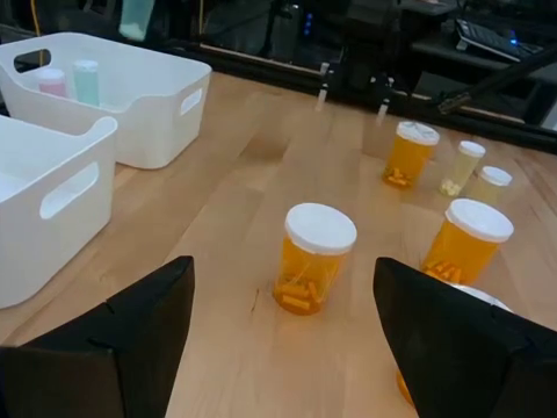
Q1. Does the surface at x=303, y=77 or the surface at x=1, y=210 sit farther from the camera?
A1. The surface at x=303, y=77, it's more distant.

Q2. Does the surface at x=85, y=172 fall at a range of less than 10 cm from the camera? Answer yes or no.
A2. No.

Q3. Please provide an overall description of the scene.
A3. A wooden tabletop is viewed from a camera mounted near a black two-fingered gripper. Several orange and pale containers with white lids stand on the centre and right of the table, while white bins with handle openings are on the left, one of them holding pink and pale green containers. Dark equipment, including what appears to be a keyboard, is visible beyond the far edge of the table.

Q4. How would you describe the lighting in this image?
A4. Bright and even on the tabletop.

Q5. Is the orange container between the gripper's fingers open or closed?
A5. It is closed with a white lid.

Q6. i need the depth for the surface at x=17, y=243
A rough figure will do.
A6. Looks like 19 cm.

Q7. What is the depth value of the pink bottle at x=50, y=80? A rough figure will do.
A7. The camera is 36 cm from the pink bottle at x=50, y=80.

